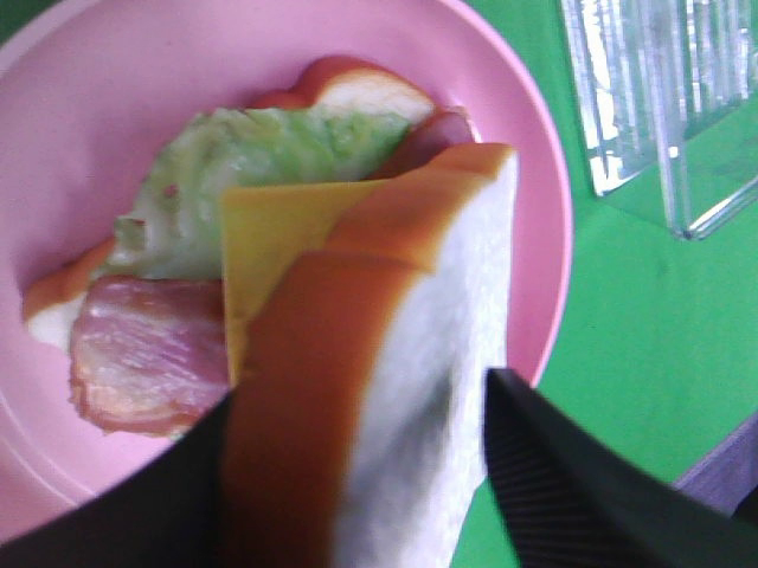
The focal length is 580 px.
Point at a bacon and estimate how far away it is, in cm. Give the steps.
Location: (148, 348)
Edges: (149, 281), (149, 433)
Size in pixels = 433 - 281 = 152 px
True size ≈ 4.2 cm
Distance from the camera = focal length * true size / size in pixels = 580 * 4.2 / 152 = 16.0 cm
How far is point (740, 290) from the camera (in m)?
0.36
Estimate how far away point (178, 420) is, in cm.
16.0
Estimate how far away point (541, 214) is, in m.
0.22
